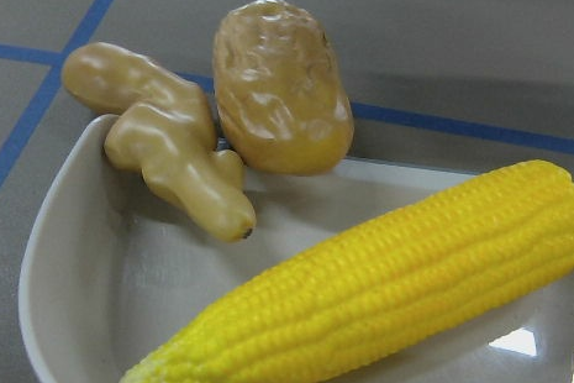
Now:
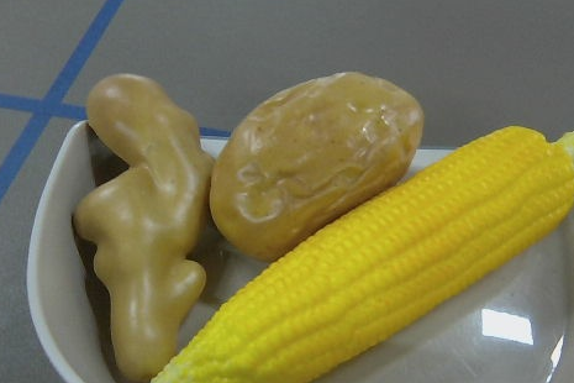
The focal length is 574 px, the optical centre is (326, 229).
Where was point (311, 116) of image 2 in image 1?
moved
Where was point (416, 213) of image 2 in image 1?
moved
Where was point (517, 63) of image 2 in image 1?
[550, 17]
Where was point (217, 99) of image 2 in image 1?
hidden
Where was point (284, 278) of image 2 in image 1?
moved
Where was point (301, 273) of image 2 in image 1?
moved
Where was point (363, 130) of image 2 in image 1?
moved
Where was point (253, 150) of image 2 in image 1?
moved
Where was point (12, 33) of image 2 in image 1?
out of view
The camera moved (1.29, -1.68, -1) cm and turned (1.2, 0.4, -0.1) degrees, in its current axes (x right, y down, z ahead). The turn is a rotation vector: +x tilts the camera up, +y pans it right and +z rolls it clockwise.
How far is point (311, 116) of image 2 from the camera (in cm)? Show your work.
Match in image 1: it moved, so can't triangulate
Depth ~ 21.5 cm
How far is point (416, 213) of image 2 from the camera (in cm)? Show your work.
Match in image 1: it moved, so can't triangulate
Depth ~ 20.6 cm
